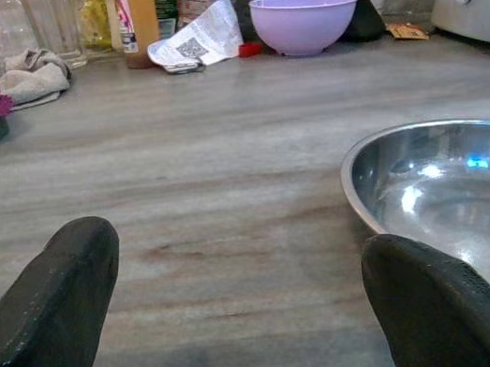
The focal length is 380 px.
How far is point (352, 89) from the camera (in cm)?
37.4
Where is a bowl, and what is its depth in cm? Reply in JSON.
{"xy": [297, 24], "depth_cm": 45.7}
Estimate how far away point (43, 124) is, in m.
0.362
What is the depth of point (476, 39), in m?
0.491
